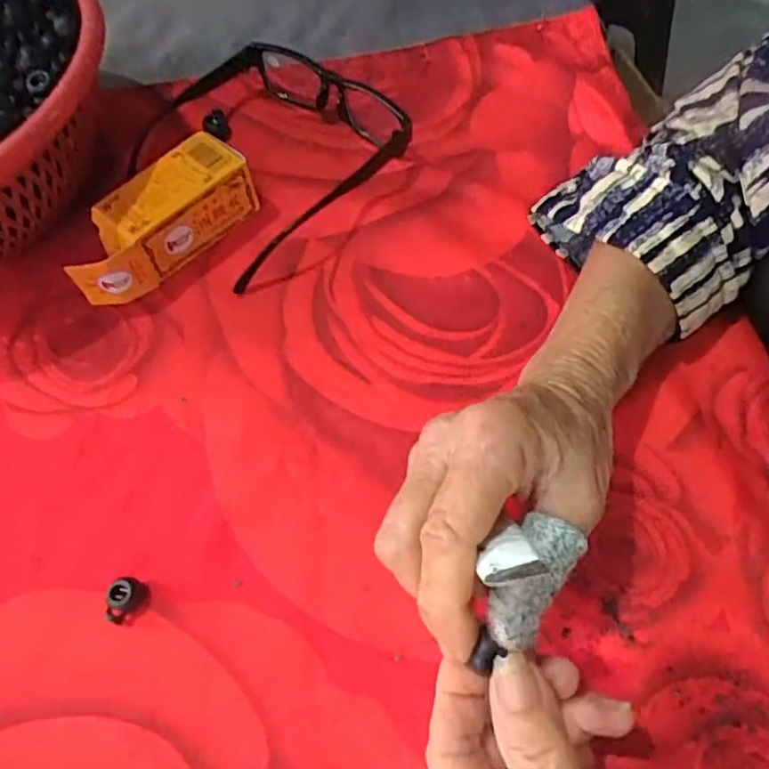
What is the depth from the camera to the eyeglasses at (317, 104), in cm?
39.0
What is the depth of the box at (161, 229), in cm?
35.4
